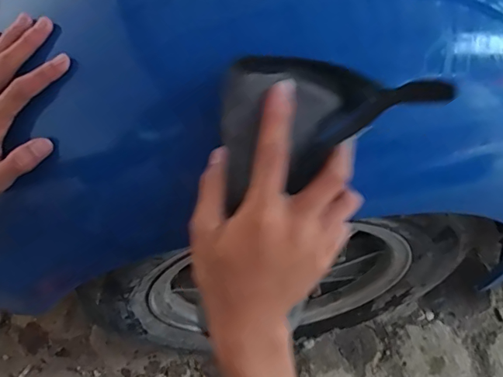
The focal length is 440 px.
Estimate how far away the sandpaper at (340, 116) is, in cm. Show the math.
Endpoints: (222, 94), (455, 94)
Actual span ≈ 15.2 cm
Apparent span = 455 - 222 = 233 px
Depth = focal length * actual span / apparent span = 440 * 15.2 / 233 = 28.7 cm
